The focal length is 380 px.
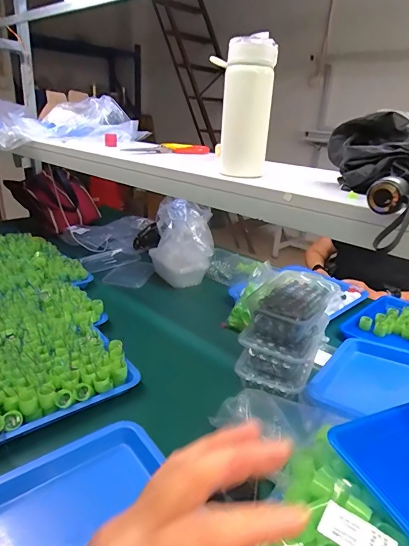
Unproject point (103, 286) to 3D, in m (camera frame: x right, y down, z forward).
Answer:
(-0.313, 0.042, 1.164)

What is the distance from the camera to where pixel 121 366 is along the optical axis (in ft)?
2.422

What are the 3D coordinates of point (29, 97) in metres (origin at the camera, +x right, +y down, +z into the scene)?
(-0.651, -0.653, 1.401)

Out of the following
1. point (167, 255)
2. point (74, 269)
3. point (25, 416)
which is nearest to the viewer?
point (25, 416)

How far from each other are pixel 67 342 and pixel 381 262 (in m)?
1.360

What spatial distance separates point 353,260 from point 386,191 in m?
1.351

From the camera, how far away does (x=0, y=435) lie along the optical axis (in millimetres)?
594

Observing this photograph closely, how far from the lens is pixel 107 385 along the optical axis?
0.711 m

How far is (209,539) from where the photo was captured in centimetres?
14.0

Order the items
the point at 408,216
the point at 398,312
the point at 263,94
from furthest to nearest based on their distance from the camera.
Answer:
the point at 398,312 → the point at 263,94 → the point at 408,216

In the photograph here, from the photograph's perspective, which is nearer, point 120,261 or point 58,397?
point 58,397

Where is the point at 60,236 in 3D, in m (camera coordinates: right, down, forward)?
(-0.565, -0.143, 1.474)

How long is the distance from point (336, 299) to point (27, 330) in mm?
841

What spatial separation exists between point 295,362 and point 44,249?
3.202ft

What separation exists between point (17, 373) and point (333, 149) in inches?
26.15

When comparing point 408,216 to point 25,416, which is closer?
point 408,216

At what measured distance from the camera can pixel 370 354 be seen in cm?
90.2

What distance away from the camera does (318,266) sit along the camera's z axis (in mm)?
1627

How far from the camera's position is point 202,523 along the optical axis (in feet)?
0.471

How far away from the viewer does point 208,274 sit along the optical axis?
4.321 feet

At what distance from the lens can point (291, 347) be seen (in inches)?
28.67

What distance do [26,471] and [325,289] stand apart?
64.0cm

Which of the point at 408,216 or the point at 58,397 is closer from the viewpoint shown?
the point at 408,216
